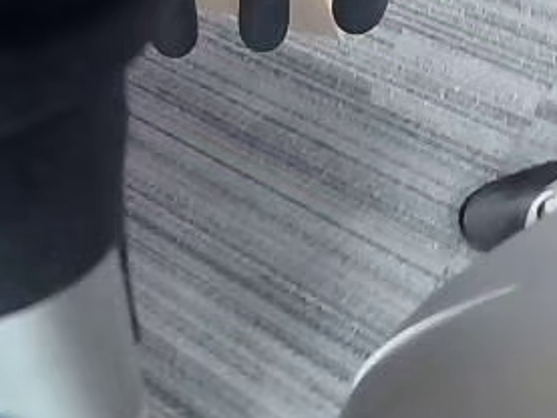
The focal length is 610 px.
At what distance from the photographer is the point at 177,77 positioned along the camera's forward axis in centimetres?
59.7

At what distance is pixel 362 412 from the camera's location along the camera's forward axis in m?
0.157

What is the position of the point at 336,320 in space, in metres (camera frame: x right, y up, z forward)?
(0.051, -0.099, 0.563)

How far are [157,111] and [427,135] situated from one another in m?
0.258

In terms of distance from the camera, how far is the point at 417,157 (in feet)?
1.815

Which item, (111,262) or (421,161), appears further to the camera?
(421,161)

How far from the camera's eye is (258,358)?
1.894ft

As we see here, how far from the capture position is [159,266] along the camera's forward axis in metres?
0.598

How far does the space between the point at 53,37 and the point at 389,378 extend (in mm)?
133

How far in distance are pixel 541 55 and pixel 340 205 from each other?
0.208 m

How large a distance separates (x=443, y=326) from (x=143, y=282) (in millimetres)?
473

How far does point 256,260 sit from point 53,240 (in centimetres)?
52.2

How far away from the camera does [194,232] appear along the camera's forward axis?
592 mm

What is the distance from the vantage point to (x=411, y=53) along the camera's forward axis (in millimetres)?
556

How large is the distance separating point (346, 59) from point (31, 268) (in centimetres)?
53.5

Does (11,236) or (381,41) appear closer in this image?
(11,236)

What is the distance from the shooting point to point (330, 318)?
1.853 feet

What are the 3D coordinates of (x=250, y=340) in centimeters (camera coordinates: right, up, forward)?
(-2.7, -12.3, 57.9)

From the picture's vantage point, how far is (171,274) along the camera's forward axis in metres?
0.596

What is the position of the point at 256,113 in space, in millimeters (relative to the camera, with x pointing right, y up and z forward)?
(-22, 92, 582)
